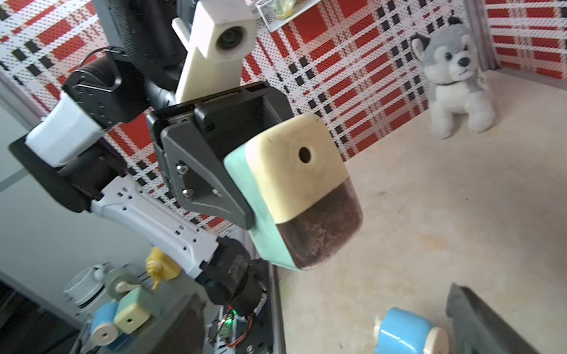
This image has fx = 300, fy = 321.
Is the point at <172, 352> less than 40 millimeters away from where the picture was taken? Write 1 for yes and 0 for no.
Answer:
0
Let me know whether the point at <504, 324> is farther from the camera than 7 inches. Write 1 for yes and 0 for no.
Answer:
0
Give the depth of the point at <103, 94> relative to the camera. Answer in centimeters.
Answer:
I'd say 30 centimeters.
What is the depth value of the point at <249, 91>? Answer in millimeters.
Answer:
Around 255 millimeters.
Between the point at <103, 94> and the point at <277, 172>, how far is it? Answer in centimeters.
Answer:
About 23 centimeters, straight-line.
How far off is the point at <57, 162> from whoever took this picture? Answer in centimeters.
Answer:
Somewhere near 48 centimeters.
